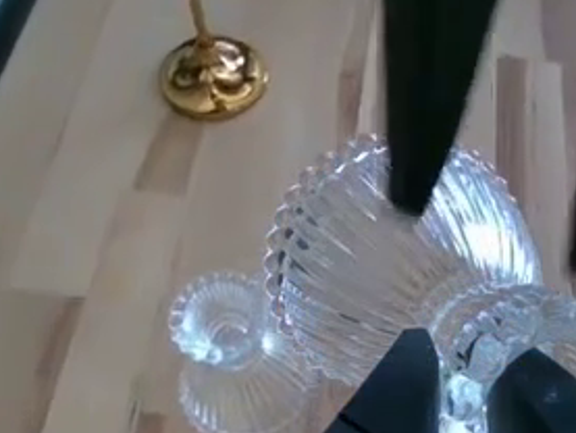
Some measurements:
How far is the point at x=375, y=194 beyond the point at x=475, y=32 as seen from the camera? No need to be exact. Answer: 57 mm
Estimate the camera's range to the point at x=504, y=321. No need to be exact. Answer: 97 mm
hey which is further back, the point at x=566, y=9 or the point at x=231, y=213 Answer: the point at x=566, y=9
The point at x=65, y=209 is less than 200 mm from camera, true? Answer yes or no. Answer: no
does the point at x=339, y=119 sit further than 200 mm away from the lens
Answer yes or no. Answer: yes
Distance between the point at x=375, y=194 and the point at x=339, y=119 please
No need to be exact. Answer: 284 mm
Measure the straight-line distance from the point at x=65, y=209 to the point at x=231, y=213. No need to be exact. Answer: 94 mm
